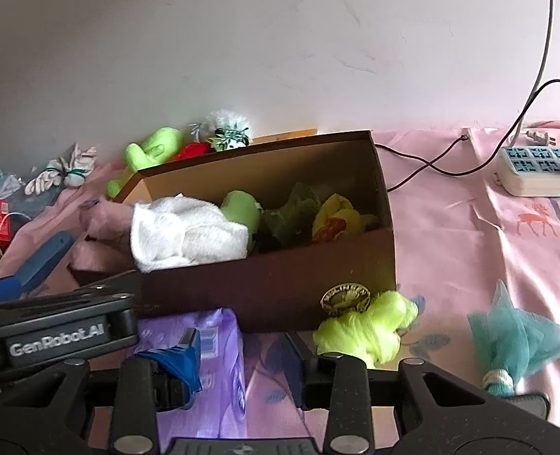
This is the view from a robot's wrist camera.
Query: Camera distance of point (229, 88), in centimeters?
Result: 69.4 cm, roughly.
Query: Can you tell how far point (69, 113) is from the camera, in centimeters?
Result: Approximately 80.1 cm.
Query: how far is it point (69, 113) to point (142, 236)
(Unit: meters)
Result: About 0.718 m apart.
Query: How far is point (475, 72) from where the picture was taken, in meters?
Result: Somewhere near 0.558 m.
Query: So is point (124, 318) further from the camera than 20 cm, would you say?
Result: Nope
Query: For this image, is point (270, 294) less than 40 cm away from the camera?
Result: Yep
